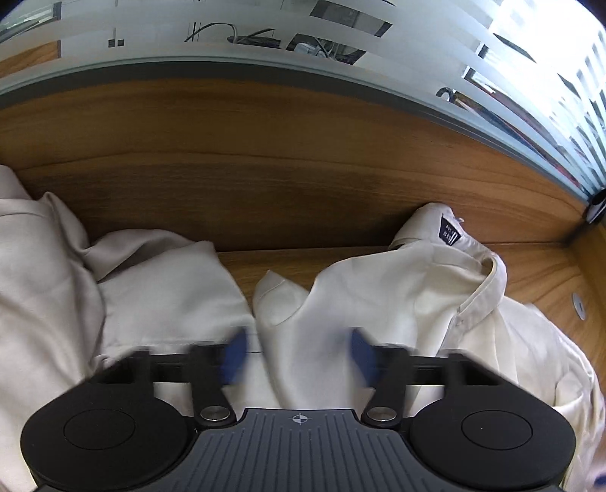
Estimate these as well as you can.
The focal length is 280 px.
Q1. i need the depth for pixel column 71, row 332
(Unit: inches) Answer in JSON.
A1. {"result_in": 3.9}

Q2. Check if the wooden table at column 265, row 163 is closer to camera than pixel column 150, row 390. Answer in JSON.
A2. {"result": false}

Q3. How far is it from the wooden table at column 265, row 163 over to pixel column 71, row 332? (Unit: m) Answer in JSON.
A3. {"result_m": 0.138}

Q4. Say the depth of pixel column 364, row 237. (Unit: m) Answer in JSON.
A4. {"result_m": 0.237}

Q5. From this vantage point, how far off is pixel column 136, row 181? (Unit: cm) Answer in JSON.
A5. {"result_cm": 13.8}

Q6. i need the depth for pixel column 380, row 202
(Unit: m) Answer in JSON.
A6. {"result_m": 0.206}

